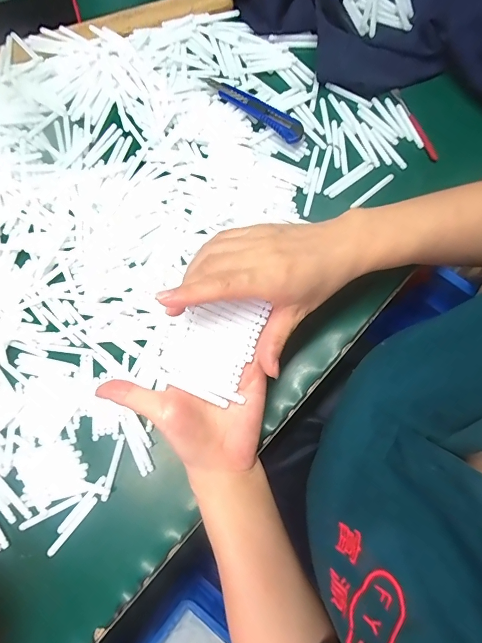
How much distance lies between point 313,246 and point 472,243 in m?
0.140

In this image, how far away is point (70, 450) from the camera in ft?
1.153

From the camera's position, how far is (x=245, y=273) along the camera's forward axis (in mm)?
253

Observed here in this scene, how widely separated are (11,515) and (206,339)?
24.9 cm

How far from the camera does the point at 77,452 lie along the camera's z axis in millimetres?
352

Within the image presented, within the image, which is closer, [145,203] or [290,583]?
[290,583]

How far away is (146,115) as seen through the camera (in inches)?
16.98

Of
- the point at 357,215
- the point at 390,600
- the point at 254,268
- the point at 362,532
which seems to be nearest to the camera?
the point at 390,600

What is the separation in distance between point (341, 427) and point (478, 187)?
0.747ft

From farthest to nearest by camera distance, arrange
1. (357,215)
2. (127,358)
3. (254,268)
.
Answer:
(127,358) > (357,215) > (254,268)

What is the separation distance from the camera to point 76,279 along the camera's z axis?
38.6cm

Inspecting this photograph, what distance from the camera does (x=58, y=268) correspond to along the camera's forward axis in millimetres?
387

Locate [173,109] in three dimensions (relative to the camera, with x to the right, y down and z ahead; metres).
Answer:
(-0.078, -0.244, 0.429)

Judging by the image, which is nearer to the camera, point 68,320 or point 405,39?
point 68,320

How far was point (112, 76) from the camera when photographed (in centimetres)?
43.7

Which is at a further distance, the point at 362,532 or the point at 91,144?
the point at 91,144

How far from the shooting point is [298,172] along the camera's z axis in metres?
0.403

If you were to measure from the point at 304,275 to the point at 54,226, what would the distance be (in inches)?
11.36

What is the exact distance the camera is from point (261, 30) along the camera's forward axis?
17.67 inches

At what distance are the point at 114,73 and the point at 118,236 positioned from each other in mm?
206

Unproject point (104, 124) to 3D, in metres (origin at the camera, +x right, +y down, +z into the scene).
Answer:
(-0.159, -0.229, 0.432)

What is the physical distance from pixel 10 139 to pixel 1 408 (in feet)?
1.001

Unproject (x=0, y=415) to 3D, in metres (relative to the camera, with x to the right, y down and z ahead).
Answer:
(-0.231, 0.090, 0.357)
